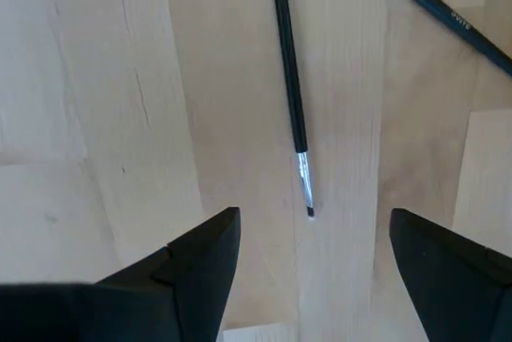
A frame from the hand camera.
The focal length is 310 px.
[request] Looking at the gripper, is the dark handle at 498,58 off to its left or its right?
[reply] Right.
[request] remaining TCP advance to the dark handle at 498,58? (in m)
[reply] Approximately 0.058 m.
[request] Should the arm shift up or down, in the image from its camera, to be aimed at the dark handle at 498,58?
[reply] Up.
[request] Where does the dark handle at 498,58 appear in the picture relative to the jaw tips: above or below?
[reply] Above.
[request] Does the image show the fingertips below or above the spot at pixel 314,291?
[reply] Above.
